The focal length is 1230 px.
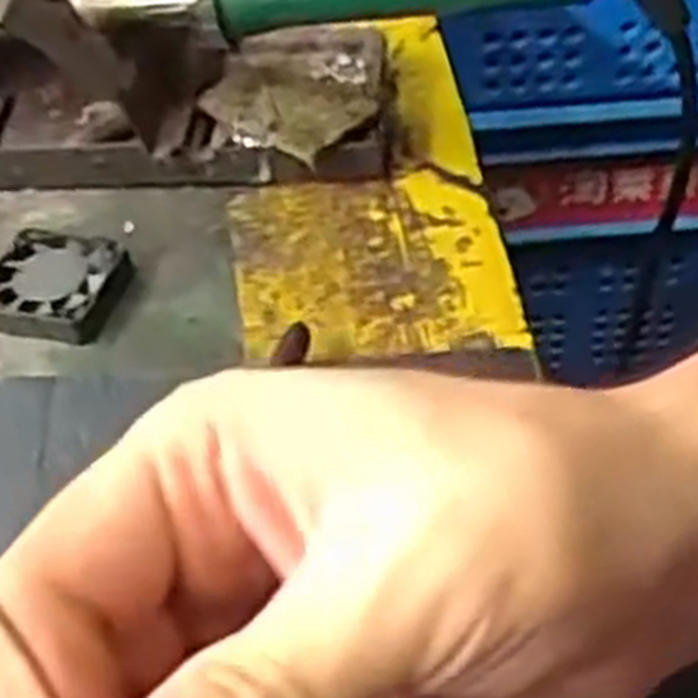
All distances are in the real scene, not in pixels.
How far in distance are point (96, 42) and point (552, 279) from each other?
436mm

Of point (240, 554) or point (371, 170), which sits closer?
point (240, 554)

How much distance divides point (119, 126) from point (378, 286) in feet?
0.383

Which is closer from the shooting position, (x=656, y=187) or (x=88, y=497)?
(x=88, y=497)

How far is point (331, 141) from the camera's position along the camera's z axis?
0.431 meters

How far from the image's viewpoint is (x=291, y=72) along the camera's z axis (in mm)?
467

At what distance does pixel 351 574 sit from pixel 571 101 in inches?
21.97

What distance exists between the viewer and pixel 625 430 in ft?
0.668

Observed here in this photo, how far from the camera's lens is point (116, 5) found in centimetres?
42.1

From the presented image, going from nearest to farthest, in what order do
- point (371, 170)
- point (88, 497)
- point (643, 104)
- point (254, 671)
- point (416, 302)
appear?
point (254, 671)
point (88, 497)
point (416, 302)
point (371, 170)
point (643, 104)

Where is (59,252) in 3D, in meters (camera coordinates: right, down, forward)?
(-0.096, -0.032, 0.418)

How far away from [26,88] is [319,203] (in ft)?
0.450

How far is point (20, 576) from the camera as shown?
0.605ft

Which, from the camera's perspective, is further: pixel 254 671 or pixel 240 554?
pixel 240 554

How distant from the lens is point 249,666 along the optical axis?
0.570 feet

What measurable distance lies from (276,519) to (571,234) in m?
0.594

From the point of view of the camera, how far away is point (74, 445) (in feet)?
1.205

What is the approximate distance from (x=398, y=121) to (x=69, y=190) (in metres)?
0.123

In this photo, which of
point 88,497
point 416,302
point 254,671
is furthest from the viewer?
point 416,302

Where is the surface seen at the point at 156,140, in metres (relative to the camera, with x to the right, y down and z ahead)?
(-0.067, -0.072, 0.436)

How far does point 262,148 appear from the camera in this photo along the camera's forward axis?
438 millimetres

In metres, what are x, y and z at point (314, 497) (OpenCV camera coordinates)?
(-0.005, 0.023, 0.195)

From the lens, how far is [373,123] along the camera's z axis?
1.460 feet
